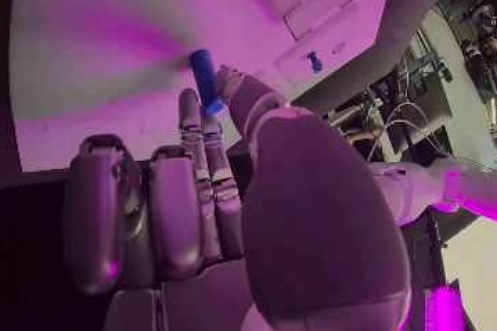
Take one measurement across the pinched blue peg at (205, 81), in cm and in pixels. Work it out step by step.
Physical span ≈ 4.6 cm
Opposite edges: (197, 50), (214, 113)
Apparent span = √((214 − 197)² + (113 − 50)²) = 65 px
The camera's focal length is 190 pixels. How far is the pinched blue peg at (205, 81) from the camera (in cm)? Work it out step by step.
Depth = focal length × physical span / apparent span = 190 × 4.6 / 65 = 13.4 cm
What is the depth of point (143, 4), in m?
0.09
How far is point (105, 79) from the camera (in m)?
0.11
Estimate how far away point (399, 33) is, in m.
0.30
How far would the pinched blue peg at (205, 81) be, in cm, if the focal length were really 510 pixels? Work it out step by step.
Depth = focal length × physical span / apparent span = 510 × 4.6 / 65 = 36.1 cm
